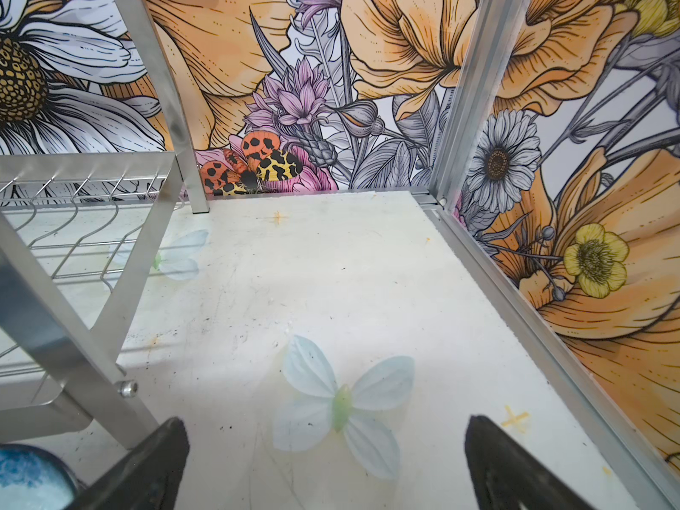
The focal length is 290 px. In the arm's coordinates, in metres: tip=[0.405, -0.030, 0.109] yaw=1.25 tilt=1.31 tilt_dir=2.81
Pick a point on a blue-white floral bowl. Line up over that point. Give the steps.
Blue-white floral bowl: pixel (12, 477)
Spot straight below the gripper: (318, 508)
Offset right in the image ≈ -0.122 m
Offset up in the image ≈ -0.003 m
Image right, in the arm's axes = (cos(yaw), sin(yaw)) = (cos(1.25), sin(1.25)) = (0.315, 0.949)
Image up, in the arm's axes = (-sin(yaw), cos(yaw)) = (-0.949, 0.315)
Move = offset right * image right + offset up * image up = -0.122 * (0.315, 0.949) + (-0.003) * (-0.949, 0.315) = (-0.036, -0.117) m
Goal = tip + move = (0.405, -0.030) + (-0.036, -0.117) = (0.369, -0.147) m
Length of the move = sqrt((-0.036)^2 + (-0.117)^2) = 0.122 m
Lined up to begin with (within 0.02 m)? 0.122 >= 0.02, so no
